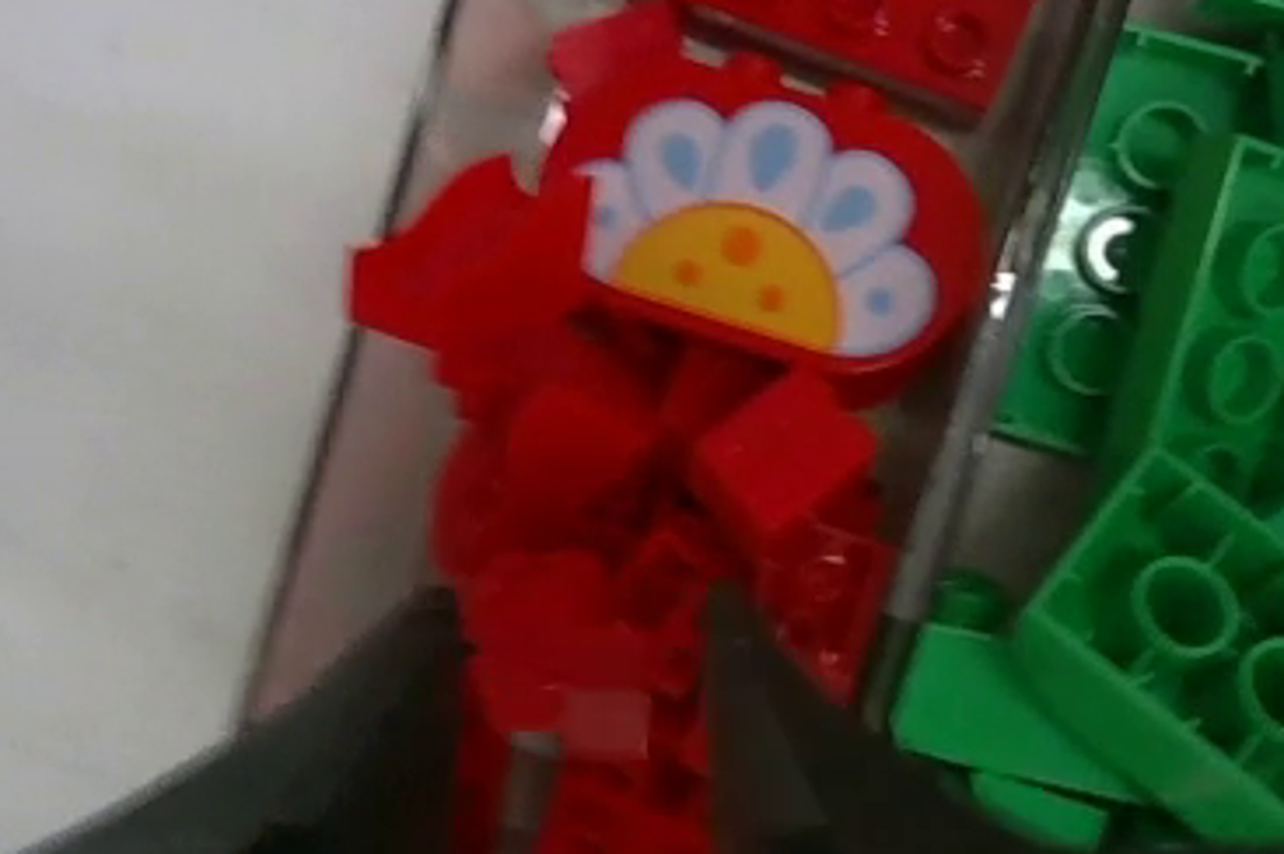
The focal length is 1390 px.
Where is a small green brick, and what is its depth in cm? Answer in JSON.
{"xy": [1177, 92], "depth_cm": 20.6}
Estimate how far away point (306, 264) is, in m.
0.24
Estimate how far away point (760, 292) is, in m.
0.19
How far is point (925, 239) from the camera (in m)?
0.19
